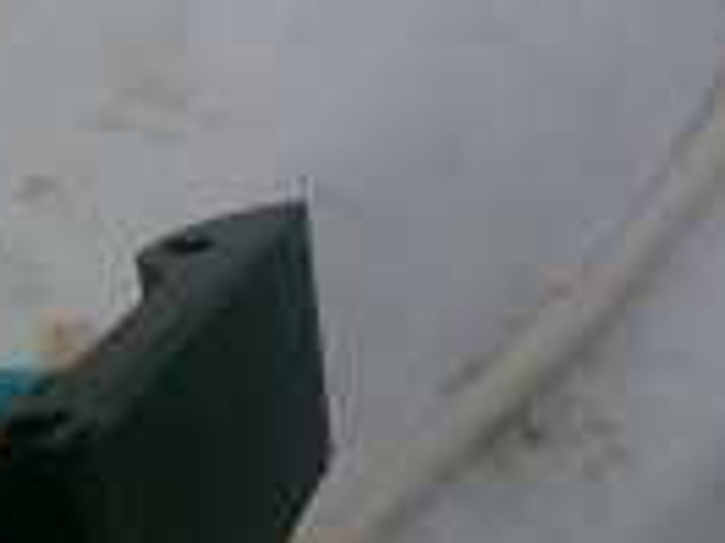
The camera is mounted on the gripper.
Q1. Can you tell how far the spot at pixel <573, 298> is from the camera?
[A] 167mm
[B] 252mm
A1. [A] 167mm

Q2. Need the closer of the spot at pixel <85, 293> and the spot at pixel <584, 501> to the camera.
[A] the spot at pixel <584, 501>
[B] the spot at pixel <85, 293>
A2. [A] the spot at pixel <584, 501>

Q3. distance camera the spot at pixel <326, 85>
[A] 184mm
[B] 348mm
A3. [A] 184mm

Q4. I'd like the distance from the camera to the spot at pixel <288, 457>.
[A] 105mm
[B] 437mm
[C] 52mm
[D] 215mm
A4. [A] 105mm

